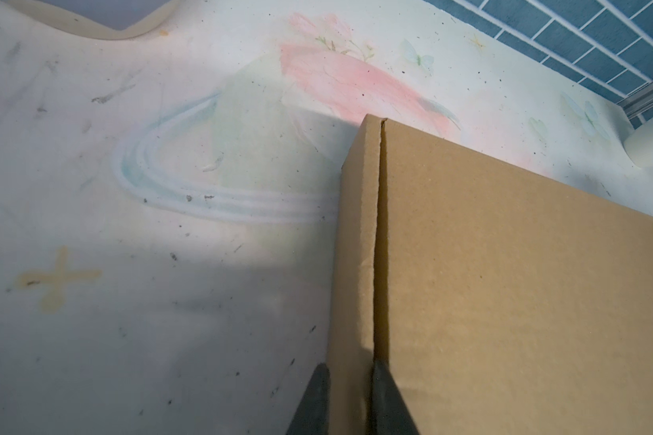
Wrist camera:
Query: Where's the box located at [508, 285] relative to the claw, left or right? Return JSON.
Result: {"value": "right"}
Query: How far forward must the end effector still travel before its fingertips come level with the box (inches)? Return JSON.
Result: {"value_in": 1.7}
